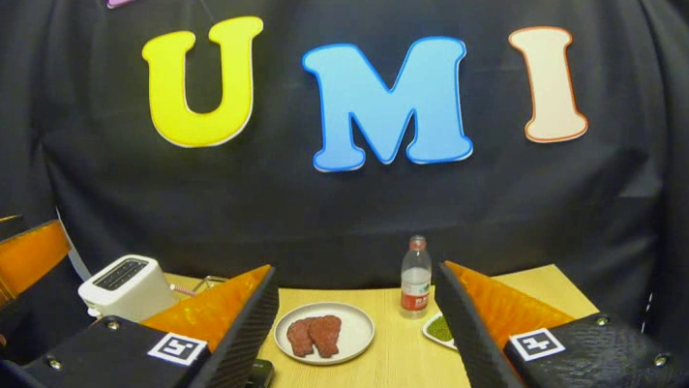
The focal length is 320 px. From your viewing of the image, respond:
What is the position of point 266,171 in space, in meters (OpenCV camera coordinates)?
(-0.176, -0.054, 0.685)

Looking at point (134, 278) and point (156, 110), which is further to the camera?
point (156, 110)

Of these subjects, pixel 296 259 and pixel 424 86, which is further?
pixel 296 259

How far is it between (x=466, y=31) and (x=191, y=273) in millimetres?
980

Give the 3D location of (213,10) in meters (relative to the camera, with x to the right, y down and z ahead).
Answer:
(-0.313, -0.464, 0.549)

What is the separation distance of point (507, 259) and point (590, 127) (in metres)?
0.43

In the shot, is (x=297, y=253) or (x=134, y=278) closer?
(x=134, y=278)

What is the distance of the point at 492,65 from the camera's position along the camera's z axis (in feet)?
1.84

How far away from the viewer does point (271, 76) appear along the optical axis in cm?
60.9

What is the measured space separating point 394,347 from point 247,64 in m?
0.74

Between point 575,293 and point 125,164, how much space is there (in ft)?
3.77

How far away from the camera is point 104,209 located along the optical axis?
66.7cm

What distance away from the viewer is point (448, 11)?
529 millimetres

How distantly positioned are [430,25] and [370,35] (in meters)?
0.13

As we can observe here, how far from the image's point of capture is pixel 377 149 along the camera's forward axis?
25.50 inches

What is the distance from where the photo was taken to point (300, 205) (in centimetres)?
70.7

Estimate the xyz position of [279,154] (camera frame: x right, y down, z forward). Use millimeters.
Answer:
(-145, -97, 669)

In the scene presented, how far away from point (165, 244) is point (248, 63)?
0.57 metres

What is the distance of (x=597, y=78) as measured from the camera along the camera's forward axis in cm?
52.1

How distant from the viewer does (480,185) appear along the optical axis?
25.71 inches

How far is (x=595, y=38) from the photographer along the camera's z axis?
0.49 meters
